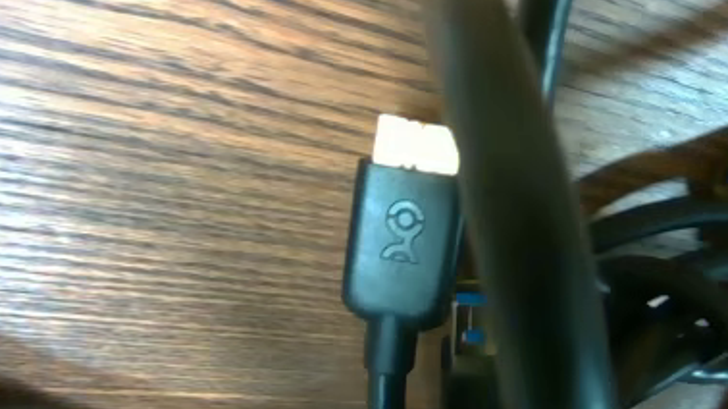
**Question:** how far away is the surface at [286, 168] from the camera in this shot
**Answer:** It's 96 millimetres away.

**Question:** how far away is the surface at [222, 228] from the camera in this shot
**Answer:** It's 99 millimetres away.

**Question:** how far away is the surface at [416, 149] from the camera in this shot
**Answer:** It's 88 millimetres away.

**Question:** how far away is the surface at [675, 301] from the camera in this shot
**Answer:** It's 96 millimetres away.

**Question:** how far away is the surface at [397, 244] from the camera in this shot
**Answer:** It's 85 millimetres away.

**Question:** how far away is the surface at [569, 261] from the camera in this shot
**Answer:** It's 46 millimetres away.

